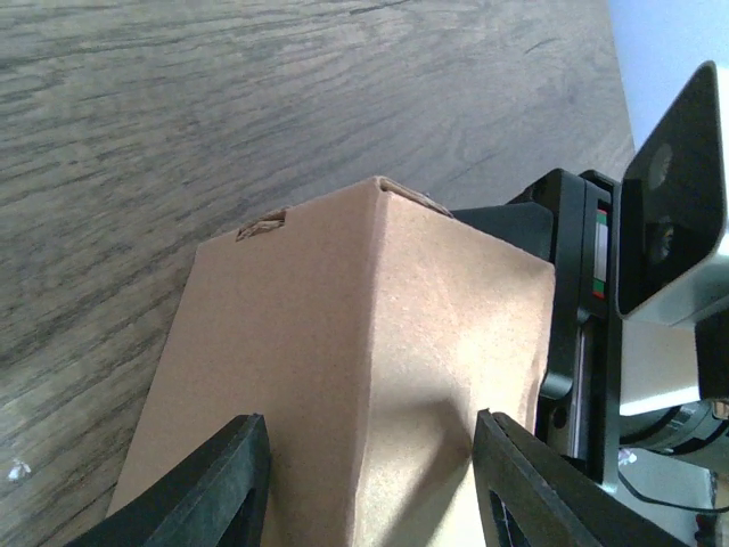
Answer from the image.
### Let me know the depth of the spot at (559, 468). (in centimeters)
I'd estimate 6.6 centimeters.

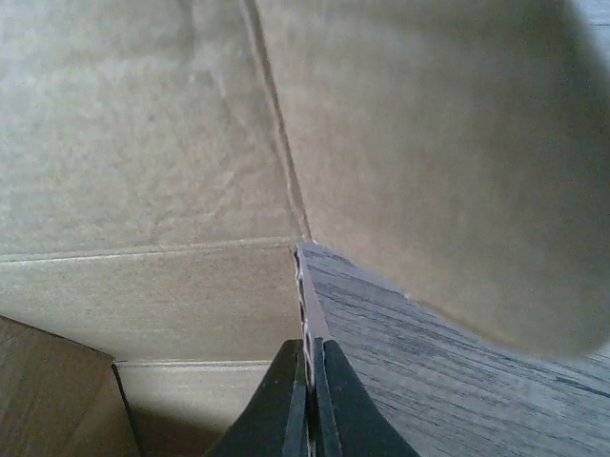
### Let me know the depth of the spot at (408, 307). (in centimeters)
I'd estimate 19.2 centimeters.

